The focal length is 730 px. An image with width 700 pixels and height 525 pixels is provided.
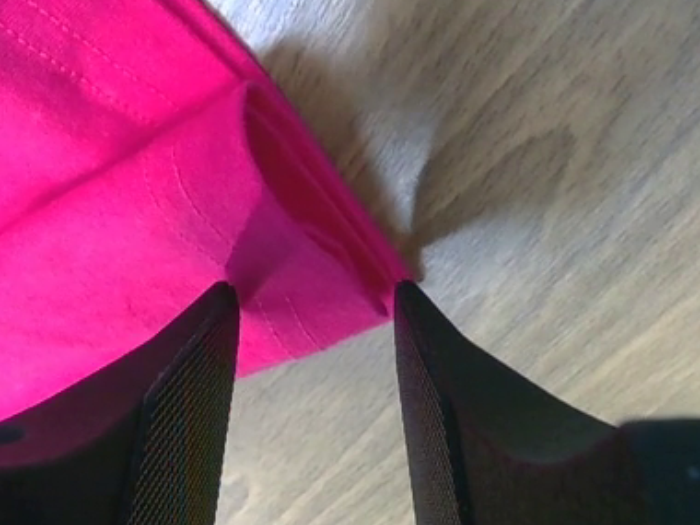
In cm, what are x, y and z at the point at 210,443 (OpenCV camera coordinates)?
(-2.2, 2.9, 11.8)

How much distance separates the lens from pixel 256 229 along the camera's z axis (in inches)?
5.51

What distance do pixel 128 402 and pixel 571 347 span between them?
110mm

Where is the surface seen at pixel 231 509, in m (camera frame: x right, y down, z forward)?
(-0.038, 0.079, 0.240)

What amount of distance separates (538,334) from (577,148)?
49 millimetres

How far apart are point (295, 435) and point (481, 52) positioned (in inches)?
4.90

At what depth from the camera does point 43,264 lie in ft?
0.519

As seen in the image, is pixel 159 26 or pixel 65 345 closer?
pixel 159 26

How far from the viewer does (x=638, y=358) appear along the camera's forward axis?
0.545 feet

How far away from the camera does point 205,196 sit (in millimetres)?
137

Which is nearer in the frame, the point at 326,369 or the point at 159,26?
the point at 159,26

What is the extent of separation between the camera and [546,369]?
0.571ft

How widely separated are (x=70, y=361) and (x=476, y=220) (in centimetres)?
10.4

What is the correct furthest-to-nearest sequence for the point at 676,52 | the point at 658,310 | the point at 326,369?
the point at 326,369 > the point at 658,310 > the point at 676,52

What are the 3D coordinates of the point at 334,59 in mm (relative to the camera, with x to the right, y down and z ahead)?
(-3, -38, 134)

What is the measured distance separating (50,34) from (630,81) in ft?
0.342

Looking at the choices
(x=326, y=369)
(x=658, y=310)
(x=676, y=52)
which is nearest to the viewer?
(x=676, y=52)

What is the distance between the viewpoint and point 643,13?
0.119 m

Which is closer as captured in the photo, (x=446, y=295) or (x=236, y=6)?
(x=236, y=6)

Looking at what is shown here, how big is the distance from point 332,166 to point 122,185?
4.2 centimetres

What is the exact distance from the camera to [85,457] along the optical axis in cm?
6.7

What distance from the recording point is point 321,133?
0.476 feet

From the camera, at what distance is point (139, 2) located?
0.128 meters
